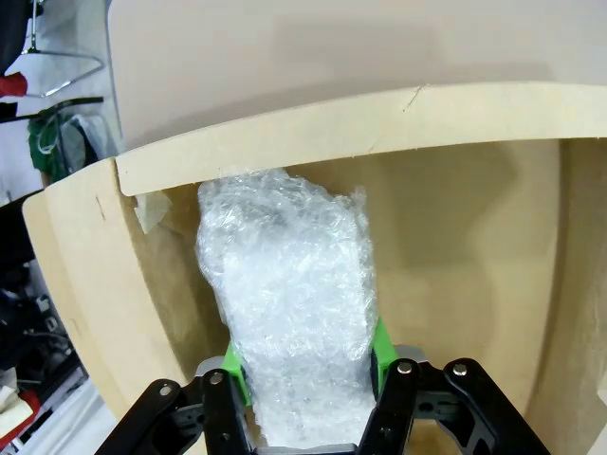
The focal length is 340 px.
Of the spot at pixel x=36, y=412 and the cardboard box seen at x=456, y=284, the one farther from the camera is the spot at pixel x=36, y=412.
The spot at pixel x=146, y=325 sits 0.129 metres from the camera.
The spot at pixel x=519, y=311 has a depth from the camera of 0.175 metres.
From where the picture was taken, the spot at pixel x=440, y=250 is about 0.174 metres away.
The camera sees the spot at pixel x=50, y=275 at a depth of 0.214 metres.
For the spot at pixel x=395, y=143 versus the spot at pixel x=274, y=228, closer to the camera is the spot at pixel x=395, y=143.
